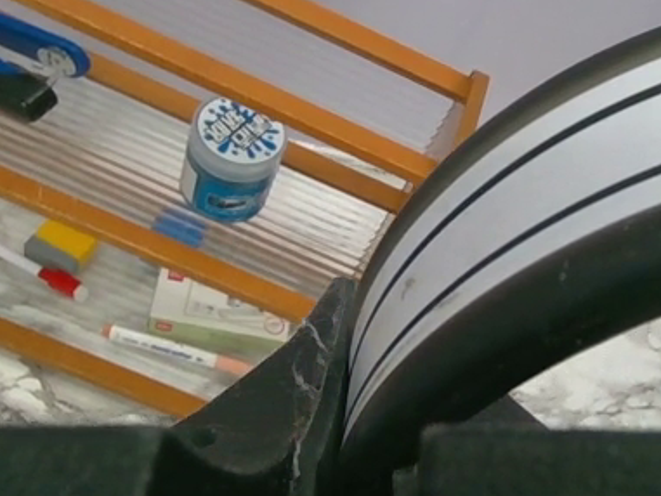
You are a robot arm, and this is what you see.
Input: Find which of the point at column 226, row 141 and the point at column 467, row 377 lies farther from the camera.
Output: The point at column 226, row 141
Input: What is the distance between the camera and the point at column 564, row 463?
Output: 32 mm
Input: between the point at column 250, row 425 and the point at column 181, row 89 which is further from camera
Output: The point at column 181, row 89
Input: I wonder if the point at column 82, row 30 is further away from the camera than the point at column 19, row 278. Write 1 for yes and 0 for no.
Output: 0
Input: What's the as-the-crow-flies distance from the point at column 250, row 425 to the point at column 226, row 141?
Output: 441 mm
